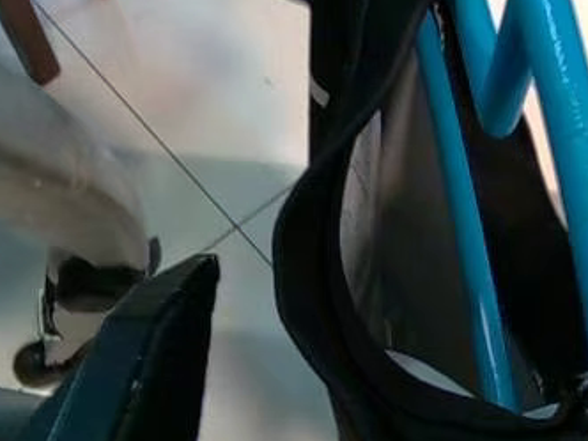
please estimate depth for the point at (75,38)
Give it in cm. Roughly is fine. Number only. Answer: 119
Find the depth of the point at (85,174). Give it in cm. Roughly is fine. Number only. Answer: 50
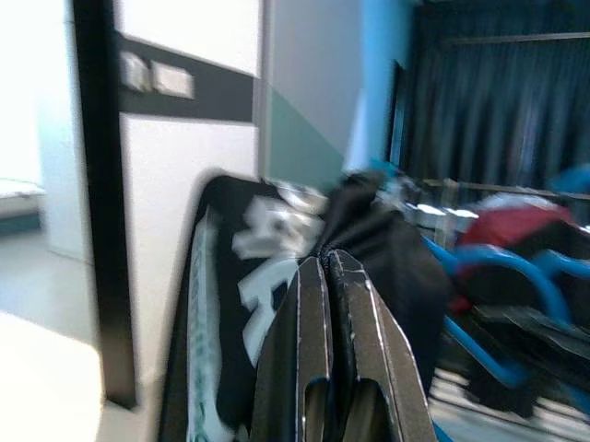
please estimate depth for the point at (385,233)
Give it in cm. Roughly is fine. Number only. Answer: 13
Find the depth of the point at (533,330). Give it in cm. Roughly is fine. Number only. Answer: 15
